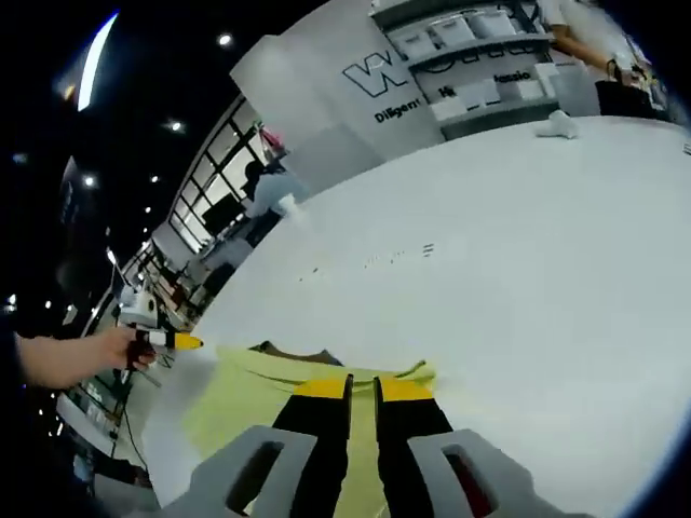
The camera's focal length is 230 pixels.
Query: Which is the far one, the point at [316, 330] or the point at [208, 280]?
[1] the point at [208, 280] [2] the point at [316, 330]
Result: [1]
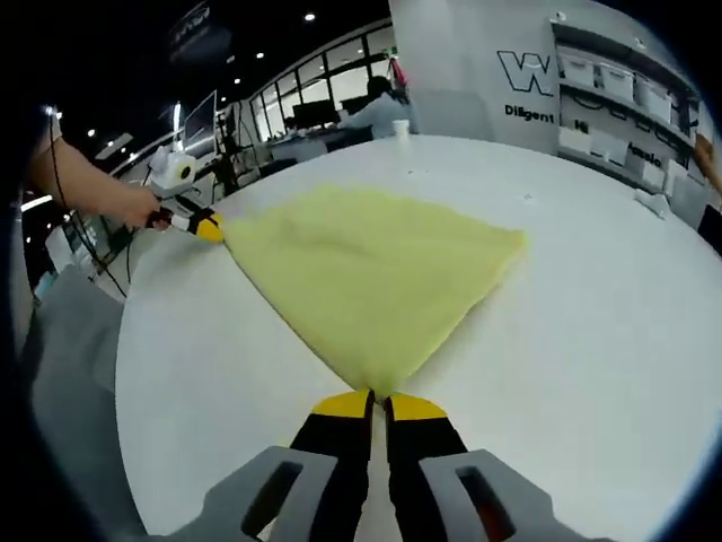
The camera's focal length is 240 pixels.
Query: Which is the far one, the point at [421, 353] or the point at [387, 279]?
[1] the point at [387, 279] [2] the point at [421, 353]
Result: [1]
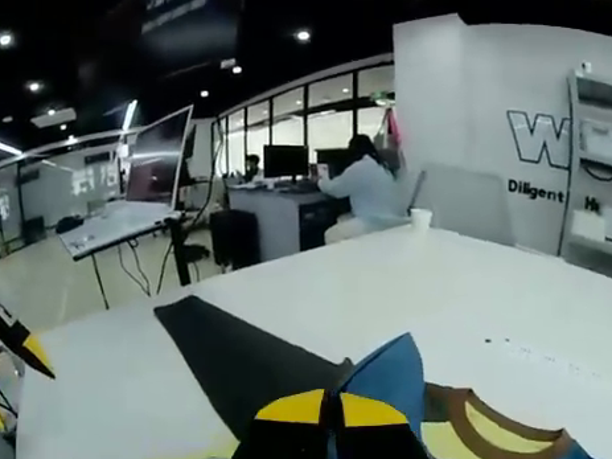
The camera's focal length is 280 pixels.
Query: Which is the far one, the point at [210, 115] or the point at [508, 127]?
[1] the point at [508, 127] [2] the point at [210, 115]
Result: [2]
